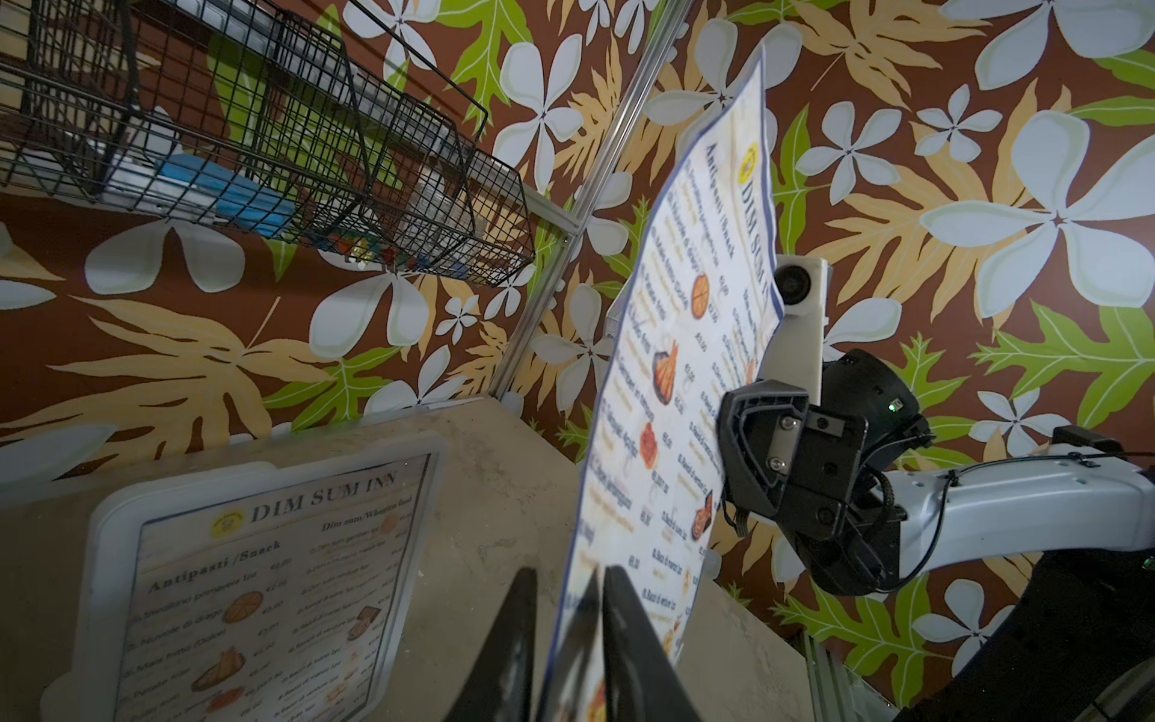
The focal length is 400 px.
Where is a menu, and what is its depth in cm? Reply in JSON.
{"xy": [266, 582], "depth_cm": 20.5}
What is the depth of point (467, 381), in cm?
84.9
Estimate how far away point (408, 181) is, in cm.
48.2
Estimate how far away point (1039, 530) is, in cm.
29.0
